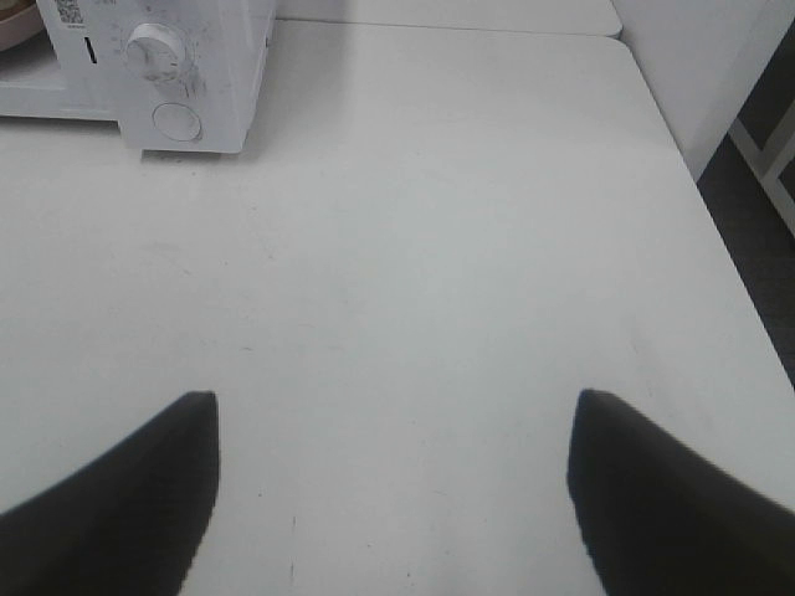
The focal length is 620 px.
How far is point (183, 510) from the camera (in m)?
0.100
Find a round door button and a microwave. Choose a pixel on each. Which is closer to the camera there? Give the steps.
Round door button: pixel (175, 121), depth ≈ 48.0 cm
Microwave: pixel (169, 68), depth ≈ 42.8 cm
Depths: 42.8 < 48.0
Closer: microwave
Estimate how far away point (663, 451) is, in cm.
9.3
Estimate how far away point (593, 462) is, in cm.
11.0
